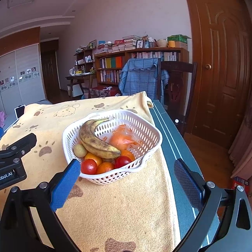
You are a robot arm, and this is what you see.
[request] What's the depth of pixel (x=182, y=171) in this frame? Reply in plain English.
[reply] Estimated at 9.0 centimeters.
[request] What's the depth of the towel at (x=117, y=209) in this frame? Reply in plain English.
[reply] Estimated at 15.4 centimeters.
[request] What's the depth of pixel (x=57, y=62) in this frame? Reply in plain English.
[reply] Estimated at 428.5 centimeters.
